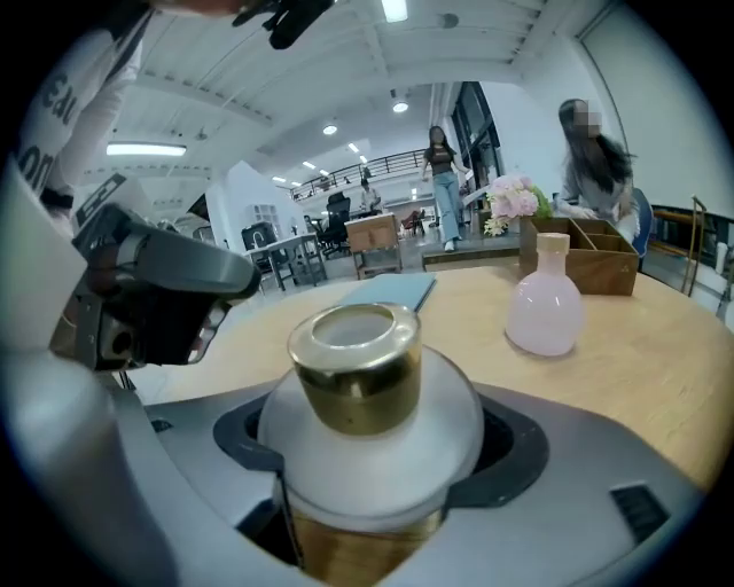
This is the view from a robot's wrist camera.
[request] Tell me which of point (482, 260) and point (223, 211) is more distant from the lens. Use a full sentence.
[reply] Between point (482, 260) and point (223, 211), the one lying at greater depth is point (223, 211).
[request] Could you estimate how far point (322, 271) is from the camera? Use a full sentence.
[reply] The range from the camera to point (322, 271) is 2.68 metres.
[request] Would you say point (344, 247) lies more than 7.6 metres from where the camera is? (Y/N)
[reply] N
[request] the depth at point (463, 260)? Use a full sentence.
[reply] The distance between the camera and point (463, 260) comes out to 1.87 metres.
[request] Give me the depth of point (524, 349). Use a full sentence.
[reply] Point (524, 349) sits 0.13 metres from the camera.
[request] Find the distance between point (524, 349) and point (375, 197). Use a full sentence.
[reply] Taking depth into account, point (524, 349) and point (375, 197) are 4.45 metres apart.
[request] please estimate depth for point (375, 197)
Use a full sentence.
[reply] The distance between the lens and point (375, 197) is 3.87 metres.
